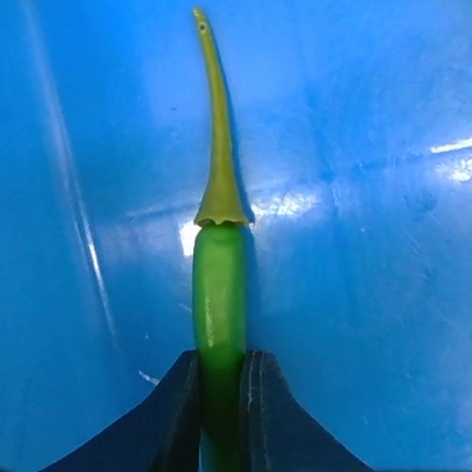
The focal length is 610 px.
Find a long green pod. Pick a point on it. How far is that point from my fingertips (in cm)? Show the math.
Where the fingertips would meet: at (225, 364), depth ≈ 14.9 cm
Long green pod: at (217, 254), depth ≈ 13.7 cm
Ahead = object depth - fingertip depth = 13.7 - 14.9 = -1.2 cm
Right of the fingertips ≈ -0.1 cm
Down from the fingertips ≈ -2.6 cm
Straight-line distance = √(ahead² + right² + down²) = √((-1.2)² + (-0.1)² + (-2.6)²) = 2.9 cm
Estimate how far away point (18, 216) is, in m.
0.139
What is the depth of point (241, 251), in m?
0.140
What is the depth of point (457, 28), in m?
0.135
